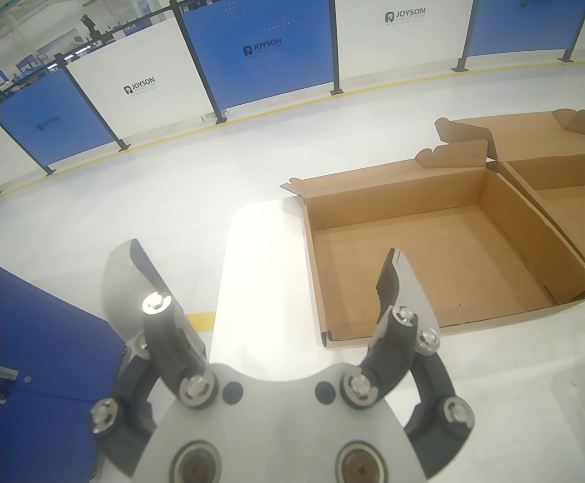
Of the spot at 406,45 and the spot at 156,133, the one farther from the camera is the spot at 156,133.
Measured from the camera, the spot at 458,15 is 203 centimetres away.
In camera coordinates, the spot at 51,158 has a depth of 328 centimetres.
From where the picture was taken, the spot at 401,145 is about 176 centimetres away.
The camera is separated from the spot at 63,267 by 169 centimetres.
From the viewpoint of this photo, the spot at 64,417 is 75 centimetres away.
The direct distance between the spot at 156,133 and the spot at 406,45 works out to 348 centimetres.
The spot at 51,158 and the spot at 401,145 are 502 centimetres apart.
